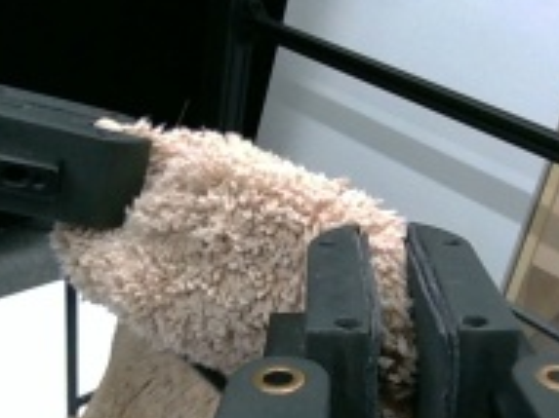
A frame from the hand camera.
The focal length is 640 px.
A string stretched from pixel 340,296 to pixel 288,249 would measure 4cm.
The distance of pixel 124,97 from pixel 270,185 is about 150cm.
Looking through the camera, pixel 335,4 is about 160cm away.
